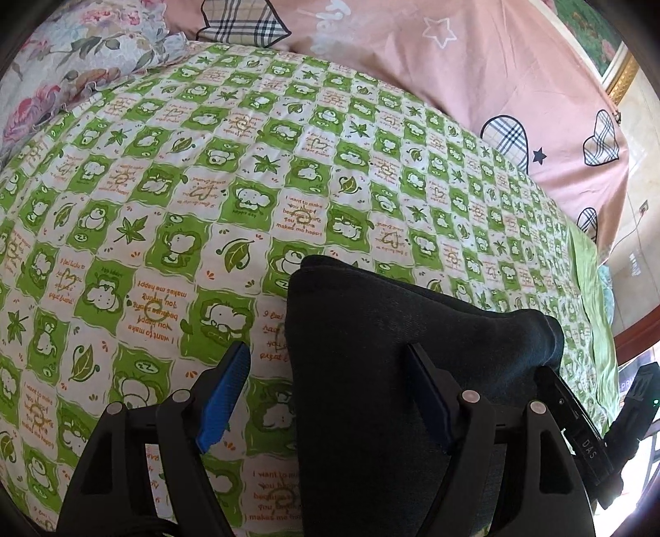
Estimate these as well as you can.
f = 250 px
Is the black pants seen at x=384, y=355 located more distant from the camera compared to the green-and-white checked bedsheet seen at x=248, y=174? No.
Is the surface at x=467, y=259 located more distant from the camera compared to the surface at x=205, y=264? Yes.
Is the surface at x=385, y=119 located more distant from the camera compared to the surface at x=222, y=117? Yes.
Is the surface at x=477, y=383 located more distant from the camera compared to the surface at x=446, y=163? No.
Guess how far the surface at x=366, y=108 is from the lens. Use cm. 28
